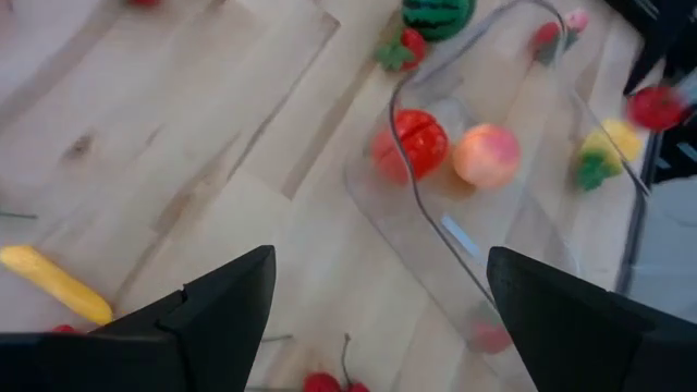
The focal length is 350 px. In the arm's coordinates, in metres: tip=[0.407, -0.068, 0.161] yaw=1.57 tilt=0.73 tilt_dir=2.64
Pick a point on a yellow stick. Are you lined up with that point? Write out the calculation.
Yellow stick: at (53, 285)
Going straight down, the gripper lands at: (281, 281)
Offset right in the picture ≈ -0.126 m
Offset up in the picture ≈ -0.005 m
Picture right, in the arm's axes = (cos(yaw), sin(yaw)) = (cos(1.57), sin(1.57)) = (0.001, 1.000)
Picture up, in the arm's axes = (-sin(yaw), cos(yaw)) = (-1.000, 0.001)
Move = offset right × picture right + offset up × picture up = -0.126 × (0.001, 1.000) + (-0.005) × (-1.000, 0.001) = (0.005, -0.126) m
Goal = tip + move = (0.407, -0.068) + (0.005, -0.126) = (0.412, -0.194) m
Length of the move = √(0.005² + (-0.126)²) = 0.126 m
Lined up (within 0.02 m)? 0.126 ≥ 0.02, so no
